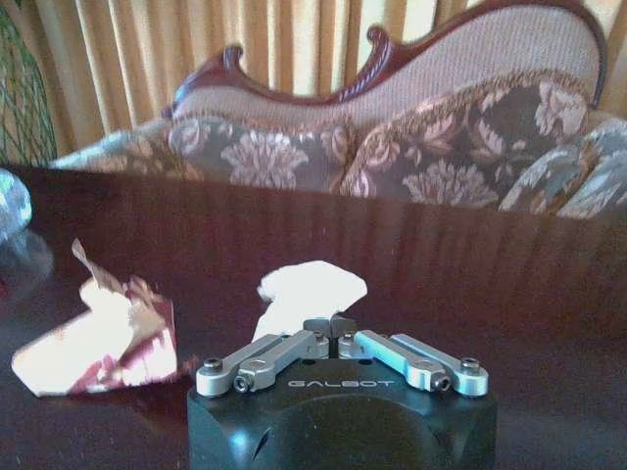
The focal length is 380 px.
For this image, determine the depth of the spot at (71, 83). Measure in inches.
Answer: 88.7
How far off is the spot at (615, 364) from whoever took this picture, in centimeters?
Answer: 24.7
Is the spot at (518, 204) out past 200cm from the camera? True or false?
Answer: false
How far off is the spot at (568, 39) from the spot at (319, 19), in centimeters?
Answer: 109.3
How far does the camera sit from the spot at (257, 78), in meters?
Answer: 2.051
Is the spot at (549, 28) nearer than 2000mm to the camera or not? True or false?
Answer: true
